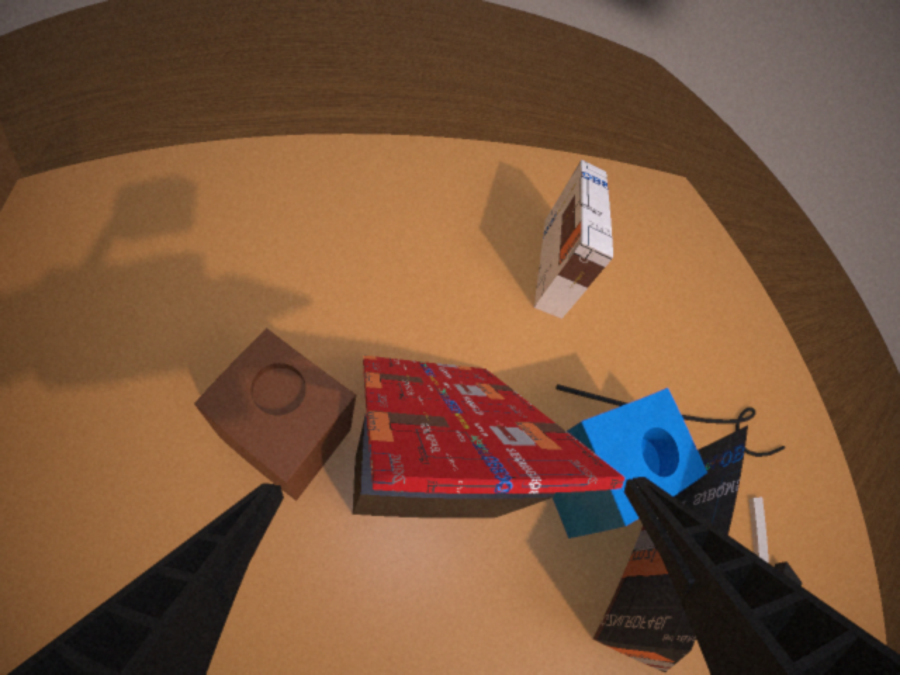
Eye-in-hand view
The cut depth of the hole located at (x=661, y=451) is 0.020 m.
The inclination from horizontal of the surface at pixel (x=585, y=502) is 90 degrees.
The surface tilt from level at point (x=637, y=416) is 0 degrees.
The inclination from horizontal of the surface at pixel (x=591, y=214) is 0 degrees.
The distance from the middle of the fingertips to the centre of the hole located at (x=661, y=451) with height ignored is 0.168 m.
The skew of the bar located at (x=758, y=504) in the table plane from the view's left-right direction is 85 degrees.
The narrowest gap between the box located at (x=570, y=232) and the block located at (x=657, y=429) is 0.099 m.
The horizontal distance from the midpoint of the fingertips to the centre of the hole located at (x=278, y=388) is 0.089 m.
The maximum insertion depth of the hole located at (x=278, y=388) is 0.006 m.
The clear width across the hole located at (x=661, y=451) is 0.033 m.
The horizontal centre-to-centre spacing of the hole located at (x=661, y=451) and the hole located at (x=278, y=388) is 0.226 m.
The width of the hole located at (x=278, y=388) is 0.029 m.
